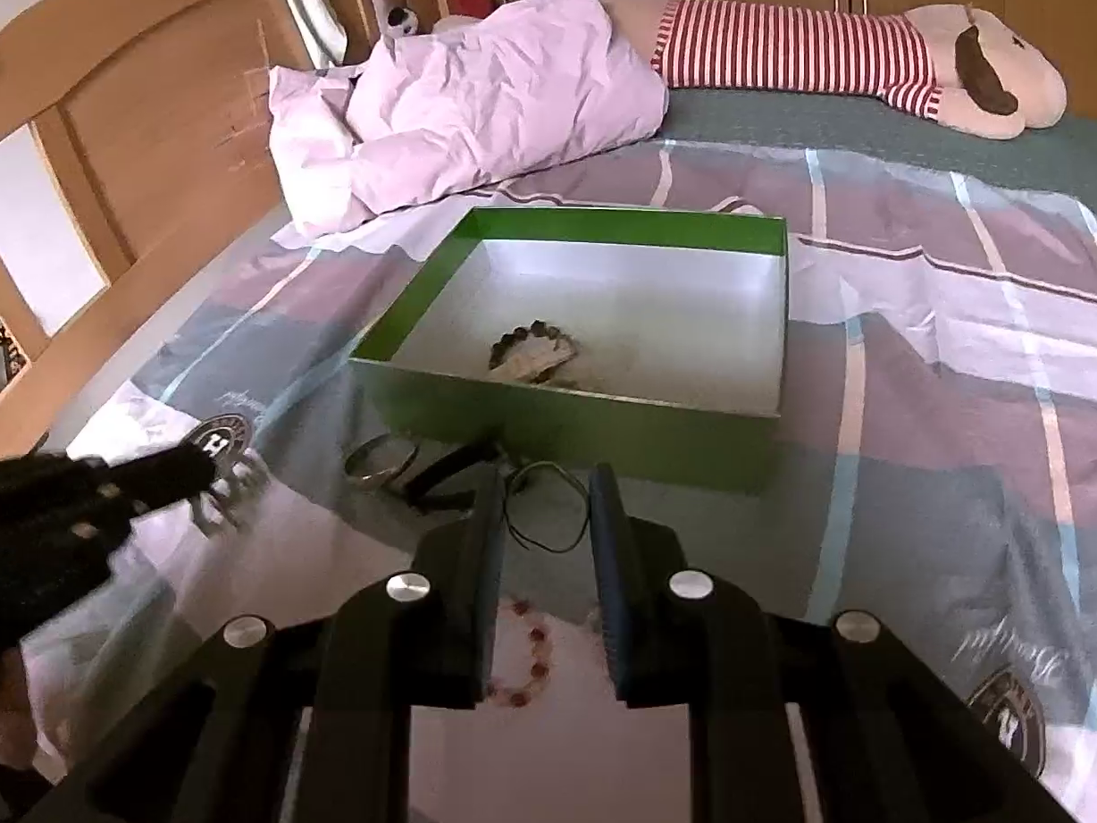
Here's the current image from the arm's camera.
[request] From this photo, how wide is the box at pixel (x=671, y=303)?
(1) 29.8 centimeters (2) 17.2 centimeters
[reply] 1
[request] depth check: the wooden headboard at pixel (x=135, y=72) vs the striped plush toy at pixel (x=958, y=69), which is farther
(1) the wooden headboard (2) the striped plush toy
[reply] 2
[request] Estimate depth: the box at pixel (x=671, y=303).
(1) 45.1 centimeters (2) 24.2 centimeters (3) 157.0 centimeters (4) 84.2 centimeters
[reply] 1
